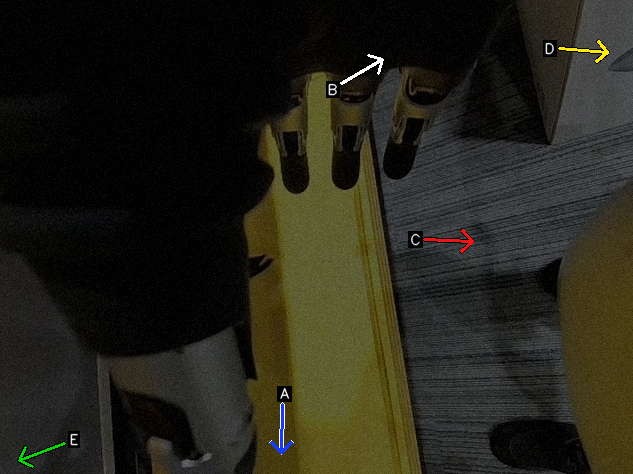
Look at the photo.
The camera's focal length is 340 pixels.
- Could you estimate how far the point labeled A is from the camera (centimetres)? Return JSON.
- {"estimate_cm": 45.7}
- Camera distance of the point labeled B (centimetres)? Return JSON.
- {"estimate_cm": 6.7}
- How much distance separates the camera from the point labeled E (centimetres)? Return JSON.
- {"estimate_cm": 64.5}
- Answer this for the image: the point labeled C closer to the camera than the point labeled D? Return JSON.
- {"estimate": false}
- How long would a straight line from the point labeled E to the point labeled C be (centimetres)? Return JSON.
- {"estimate_cm": 92.6}
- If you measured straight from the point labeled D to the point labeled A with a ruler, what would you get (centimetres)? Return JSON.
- {"estimate_cm": 56.9}
